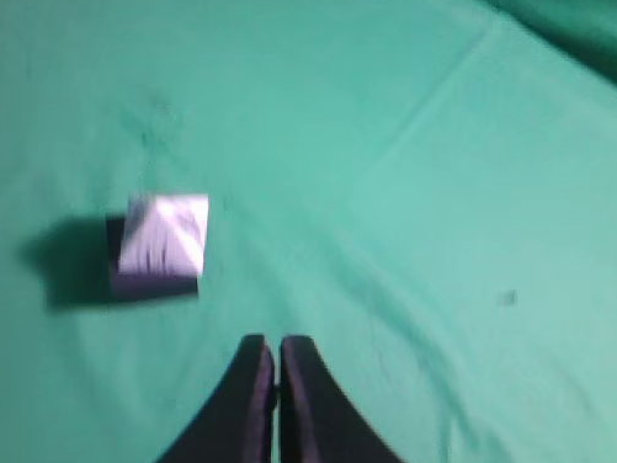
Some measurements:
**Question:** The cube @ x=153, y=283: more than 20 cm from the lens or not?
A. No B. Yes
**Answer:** B

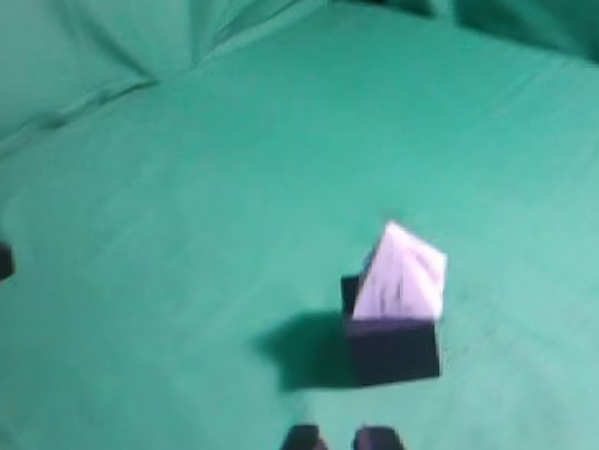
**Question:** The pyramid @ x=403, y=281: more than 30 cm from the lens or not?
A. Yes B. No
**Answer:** A

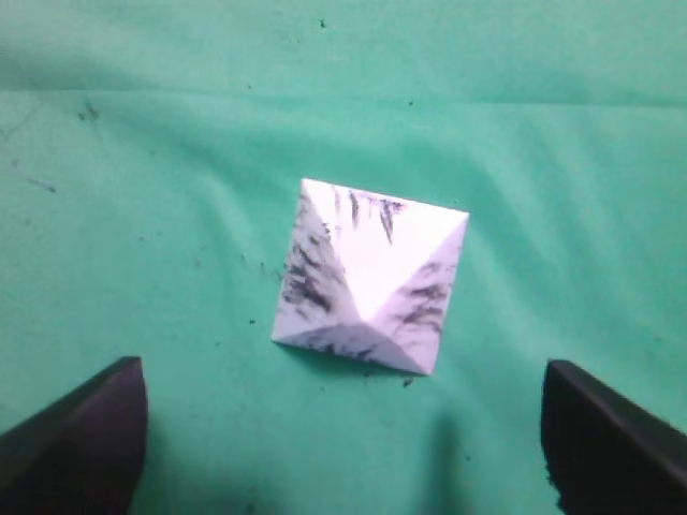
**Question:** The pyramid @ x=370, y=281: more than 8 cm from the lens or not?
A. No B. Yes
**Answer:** B

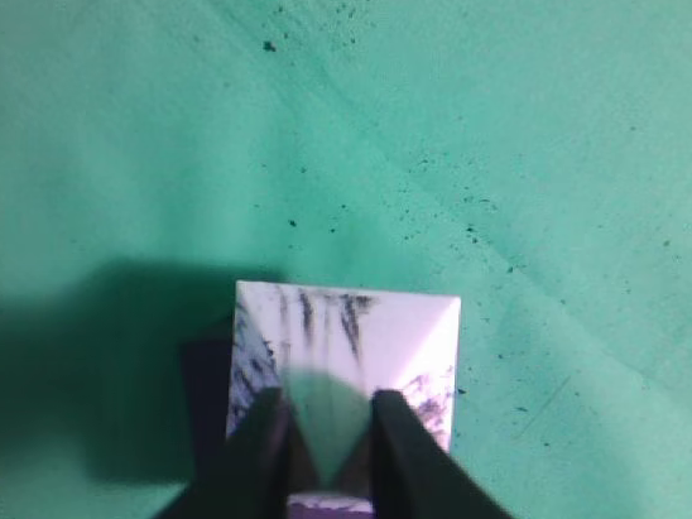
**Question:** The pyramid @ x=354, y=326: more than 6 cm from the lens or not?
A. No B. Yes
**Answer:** B

